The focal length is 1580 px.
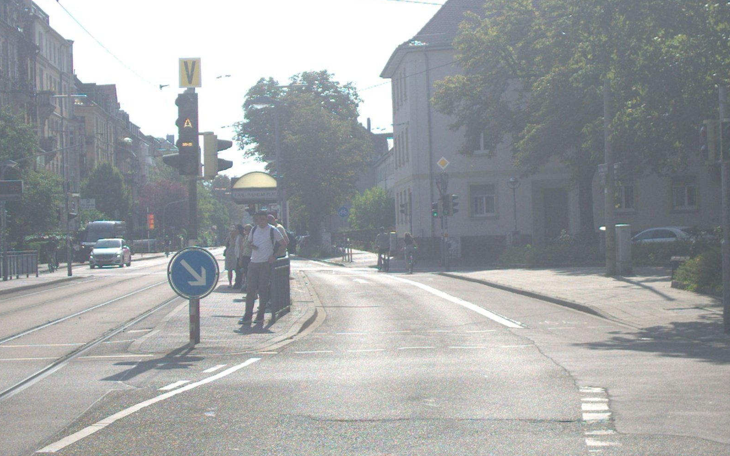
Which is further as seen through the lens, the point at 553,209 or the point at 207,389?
the point at 553,209

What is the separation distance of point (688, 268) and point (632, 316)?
419 inches

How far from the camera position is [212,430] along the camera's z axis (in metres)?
12.0

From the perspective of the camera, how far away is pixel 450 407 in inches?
523

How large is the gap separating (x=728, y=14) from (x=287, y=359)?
16.0 metres

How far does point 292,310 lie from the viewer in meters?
25.2

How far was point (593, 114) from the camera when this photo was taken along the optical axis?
2119 inches

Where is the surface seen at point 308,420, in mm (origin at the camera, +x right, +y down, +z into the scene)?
(-447, 1523, 12504)

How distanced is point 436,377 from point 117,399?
11.7 feet

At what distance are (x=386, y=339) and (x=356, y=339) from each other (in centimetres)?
47

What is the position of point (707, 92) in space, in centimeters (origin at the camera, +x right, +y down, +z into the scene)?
(627, -247, 2890)

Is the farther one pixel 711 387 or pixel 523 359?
pixel 523 359

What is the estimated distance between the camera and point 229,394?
1459cm

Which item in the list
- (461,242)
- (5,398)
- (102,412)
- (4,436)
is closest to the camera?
(4,436)

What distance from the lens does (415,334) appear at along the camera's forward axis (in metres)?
23.2

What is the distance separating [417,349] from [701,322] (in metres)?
6.99

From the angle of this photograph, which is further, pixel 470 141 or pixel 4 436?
pixel 470 141

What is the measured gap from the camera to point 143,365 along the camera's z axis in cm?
1791

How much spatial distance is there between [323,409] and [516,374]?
3.59 m

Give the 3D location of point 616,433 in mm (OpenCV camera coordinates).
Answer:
(1889, 1529, 11838)

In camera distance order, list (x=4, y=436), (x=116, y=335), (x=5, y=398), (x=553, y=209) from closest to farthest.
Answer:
(x=4, y=436) → (x=5, y=398) → (x=116, y=335) → (x=553, y=209)

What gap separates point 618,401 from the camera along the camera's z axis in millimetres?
13873

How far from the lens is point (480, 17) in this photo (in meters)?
70.8
